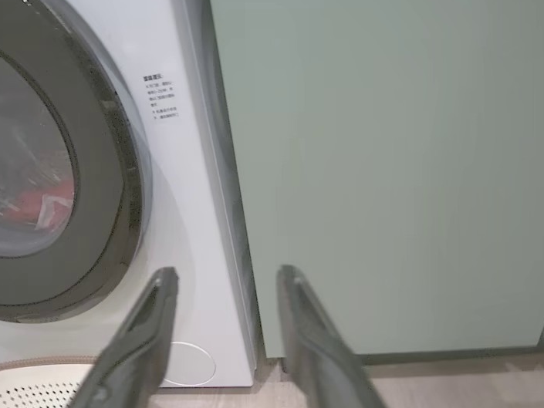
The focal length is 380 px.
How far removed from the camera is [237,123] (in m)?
0.471

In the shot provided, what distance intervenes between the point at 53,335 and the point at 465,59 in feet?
2.391

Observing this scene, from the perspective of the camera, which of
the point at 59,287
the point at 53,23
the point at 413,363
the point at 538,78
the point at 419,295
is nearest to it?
the point at 53,23

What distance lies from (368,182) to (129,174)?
29.9 cm

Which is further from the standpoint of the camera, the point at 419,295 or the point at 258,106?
the point at 419,295

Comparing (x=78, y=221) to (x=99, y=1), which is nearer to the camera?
(x=99, y=1)

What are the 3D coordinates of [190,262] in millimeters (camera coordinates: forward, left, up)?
(538, 118, -86)

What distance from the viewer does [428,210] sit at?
52.4 cm

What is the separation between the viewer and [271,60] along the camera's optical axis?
445 millimetres

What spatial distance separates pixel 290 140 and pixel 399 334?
1.197ft

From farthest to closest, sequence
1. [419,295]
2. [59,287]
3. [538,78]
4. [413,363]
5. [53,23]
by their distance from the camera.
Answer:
1. [413,363]
2. [419,295]
3. [59,287]
4. [538,78]
5. [53,23]

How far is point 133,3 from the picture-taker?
0.405 meters

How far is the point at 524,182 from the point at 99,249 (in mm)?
554

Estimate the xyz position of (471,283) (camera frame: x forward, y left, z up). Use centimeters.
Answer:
(57.3, -28.9, -11.7)

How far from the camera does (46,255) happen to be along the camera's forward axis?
20.25 inches

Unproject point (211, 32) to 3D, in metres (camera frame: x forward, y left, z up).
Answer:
(0.443, 0.069, 0.192)

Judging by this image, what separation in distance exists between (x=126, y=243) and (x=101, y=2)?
27.3 cm

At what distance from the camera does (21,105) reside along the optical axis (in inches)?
19.10

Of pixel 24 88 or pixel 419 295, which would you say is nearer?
pixel 24 88

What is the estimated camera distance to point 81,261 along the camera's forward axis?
497 mm

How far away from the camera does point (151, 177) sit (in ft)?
1.595

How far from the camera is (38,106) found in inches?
18.99

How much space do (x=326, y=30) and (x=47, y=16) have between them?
28.9 cm
